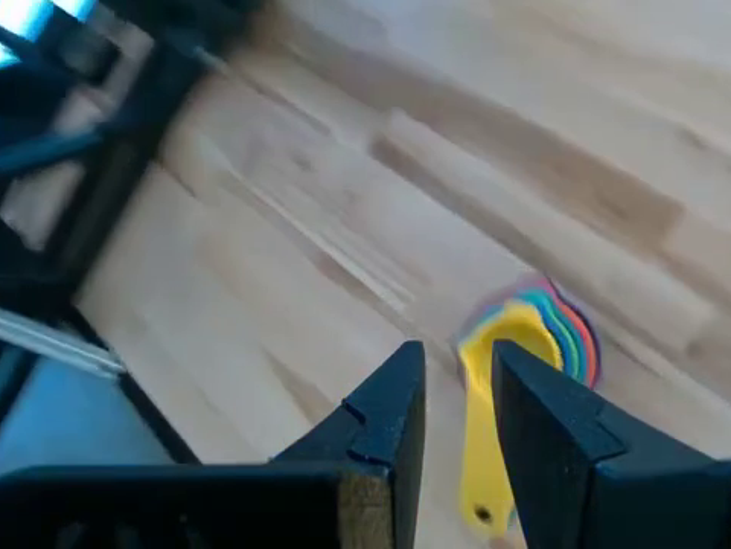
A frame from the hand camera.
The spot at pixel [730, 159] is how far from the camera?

about 0.289 metres

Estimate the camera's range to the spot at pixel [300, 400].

about 0.425 metres

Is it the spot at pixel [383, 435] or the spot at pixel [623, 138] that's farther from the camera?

the spot at pixel [623, 138]

